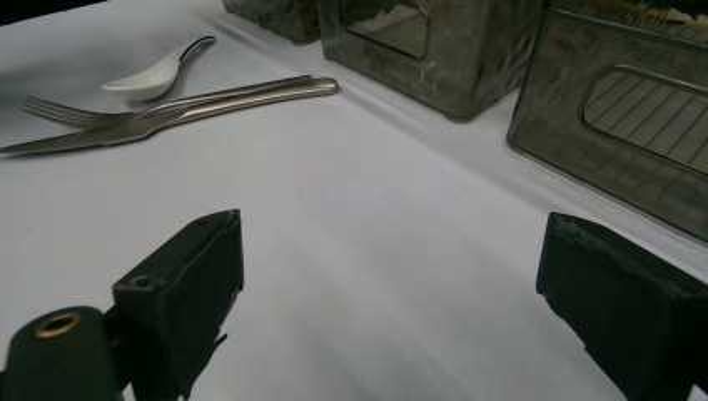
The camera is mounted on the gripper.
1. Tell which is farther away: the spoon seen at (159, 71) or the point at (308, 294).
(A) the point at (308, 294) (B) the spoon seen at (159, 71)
B
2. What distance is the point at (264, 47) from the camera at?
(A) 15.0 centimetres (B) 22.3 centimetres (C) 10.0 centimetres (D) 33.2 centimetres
D
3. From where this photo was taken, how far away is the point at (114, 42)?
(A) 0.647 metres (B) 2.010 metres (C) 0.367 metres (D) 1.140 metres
C
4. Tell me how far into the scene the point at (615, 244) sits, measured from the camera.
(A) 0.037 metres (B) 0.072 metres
B
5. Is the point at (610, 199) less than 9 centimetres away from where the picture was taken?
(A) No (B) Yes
A
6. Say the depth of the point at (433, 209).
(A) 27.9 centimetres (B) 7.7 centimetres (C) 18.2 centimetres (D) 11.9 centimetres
C
